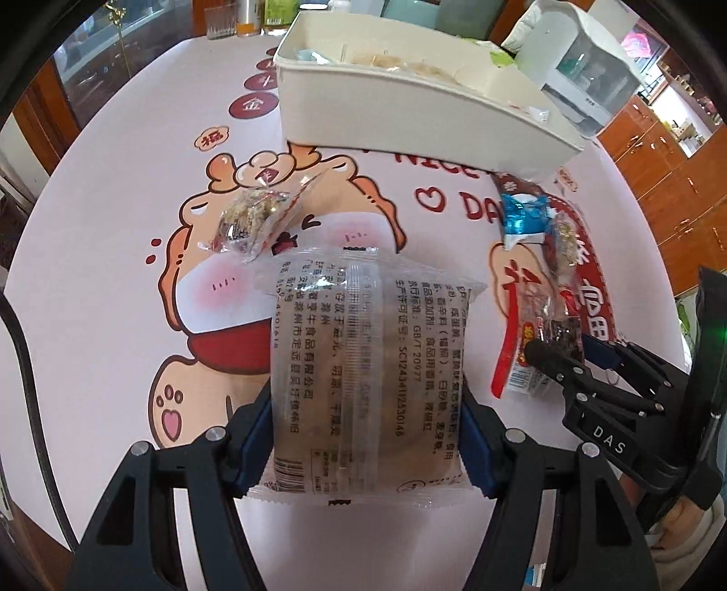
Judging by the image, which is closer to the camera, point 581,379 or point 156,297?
point 581,379

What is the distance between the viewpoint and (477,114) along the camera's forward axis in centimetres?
17.6

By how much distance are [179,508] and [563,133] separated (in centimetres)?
48.8

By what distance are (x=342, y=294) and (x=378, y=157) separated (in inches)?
7.29

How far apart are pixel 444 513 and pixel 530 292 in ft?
0.61

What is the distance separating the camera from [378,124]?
0.19 metres

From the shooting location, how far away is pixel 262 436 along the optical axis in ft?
0.26

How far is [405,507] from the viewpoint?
141 mm

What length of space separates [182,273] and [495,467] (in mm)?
199

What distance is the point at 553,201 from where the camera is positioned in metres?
0.27

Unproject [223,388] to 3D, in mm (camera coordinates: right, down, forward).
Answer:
(-81, 47, 145)

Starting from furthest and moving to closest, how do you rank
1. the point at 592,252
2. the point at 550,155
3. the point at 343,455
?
the point at 592,252
the point at 550,155
the point at 343,455

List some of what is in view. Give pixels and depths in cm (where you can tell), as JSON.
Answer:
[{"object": "large clear-wrapped round cake packet", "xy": [363, 372]}, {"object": "white divided box", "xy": [408, 104], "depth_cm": 17.2}, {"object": "small grain-bar packet", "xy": [255, 218]}]

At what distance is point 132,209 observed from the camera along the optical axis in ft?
0.55

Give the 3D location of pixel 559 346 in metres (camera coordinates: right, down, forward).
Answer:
(0.137, 0.026, 0.158)

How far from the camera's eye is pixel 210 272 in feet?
0.54

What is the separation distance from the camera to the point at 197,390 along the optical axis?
14.1 centimetres

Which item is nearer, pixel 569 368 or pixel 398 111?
pixel 569 368
